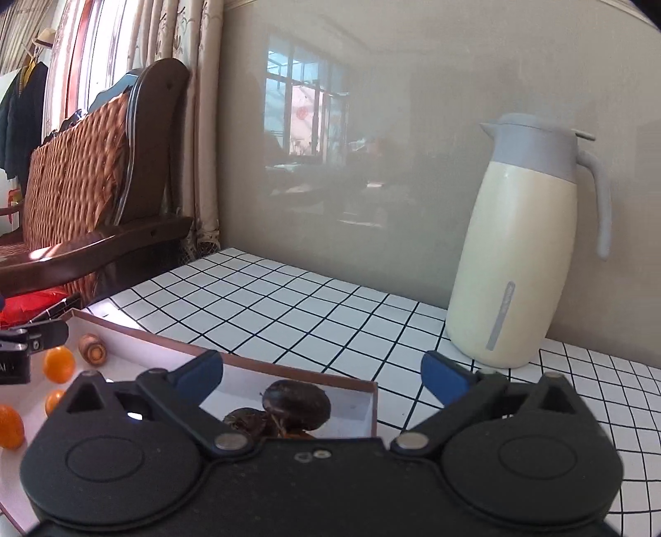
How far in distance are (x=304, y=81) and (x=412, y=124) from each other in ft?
0.66

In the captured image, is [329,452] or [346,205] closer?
[329,452]

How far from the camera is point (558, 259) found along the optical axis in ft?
0.80

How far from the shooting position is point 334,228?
1.657ft

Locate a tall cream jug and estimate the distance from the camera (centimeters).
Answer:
(512,264), 25.8 centimeters

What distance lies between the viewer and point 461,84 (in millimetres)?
330

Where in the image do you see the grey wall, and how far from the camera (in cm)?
(372, 144), 42.8 cm

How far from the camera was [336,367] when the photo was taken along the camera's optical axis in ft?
0.99

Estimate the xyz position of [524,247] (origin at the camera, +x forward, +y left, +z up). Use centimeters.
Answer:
(24.9, -19.2, 3.2)

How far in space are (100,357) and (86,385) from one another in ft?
0.80

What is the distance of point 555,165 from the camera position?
0.22 meters

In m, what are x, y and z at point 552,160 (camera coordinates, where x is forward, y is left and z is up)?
(0.216, -0.218, 0.114)

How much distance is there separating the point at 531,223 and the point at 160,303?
45.3 cm

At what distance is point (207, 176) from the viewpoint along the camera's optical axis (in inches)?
22.40

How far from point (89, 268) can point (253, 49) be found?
49.4 cm

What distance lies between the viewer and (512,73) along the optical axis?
0.29 metres

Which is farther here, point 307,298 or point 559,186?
point 307,298

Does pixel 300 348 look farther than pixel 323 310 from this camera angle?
No

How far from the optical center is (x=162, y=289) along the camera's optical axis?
0.42 meters
